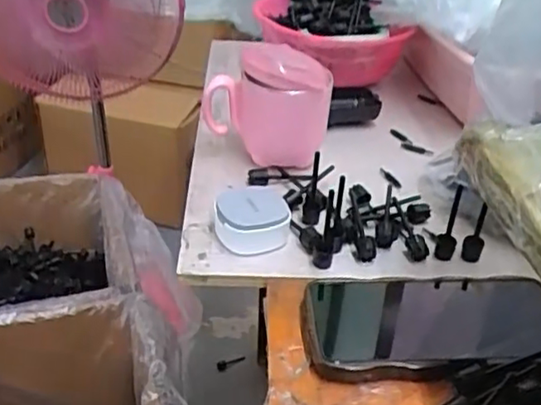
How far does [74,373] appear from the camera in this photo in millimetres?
780

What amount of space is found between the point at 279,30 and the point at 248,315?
833mm

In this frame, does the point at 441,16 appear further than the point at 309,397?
Yes

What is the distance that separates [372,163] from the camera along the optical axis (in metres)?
0.596

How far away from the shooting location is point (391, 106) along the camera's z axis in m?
0.661

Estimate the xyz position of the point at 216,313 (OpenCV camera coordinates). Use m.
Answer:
(-0.119, 0.246, 1.392)

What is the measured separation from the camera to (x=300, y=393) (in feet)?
1.190

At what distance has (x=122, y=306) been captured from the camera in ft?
2.598

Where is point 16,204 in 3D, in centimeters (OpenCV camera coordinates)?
(-41.9, 0.3, 104.0)

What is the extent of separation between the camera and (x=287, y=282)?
1.444 feet

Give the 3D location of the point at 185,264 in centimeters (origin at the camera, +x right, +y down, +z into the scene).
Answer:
(-6.2, 4.5, 45.5)

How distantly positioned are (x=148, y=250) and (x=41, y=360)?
342 millimetres

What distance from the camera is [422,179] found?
0.558 meters

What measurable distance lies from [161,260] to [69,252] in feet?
0.578

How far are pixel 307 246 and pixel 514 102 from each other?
0.203m

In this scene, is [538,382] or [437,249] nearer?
[538,382]

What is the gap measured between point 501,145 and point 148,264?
801 mm

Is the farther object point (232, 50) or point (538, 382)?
point (232, 50)

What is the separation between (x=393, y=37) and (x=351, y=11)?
61mm

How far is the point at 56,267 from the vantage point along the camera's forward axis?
1.031 m

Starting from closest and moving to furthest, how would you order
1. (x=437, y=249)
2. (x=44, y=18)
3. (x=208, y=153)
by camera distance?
(x=437, y=249) → (x=208, y=153) → (x=44, y=18)

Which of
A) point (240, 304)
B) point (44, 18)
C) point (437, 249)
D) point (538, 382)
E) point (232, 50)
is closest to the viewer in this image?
point (538, 382)

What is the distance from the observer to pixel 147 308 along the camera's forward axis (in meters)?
0.796
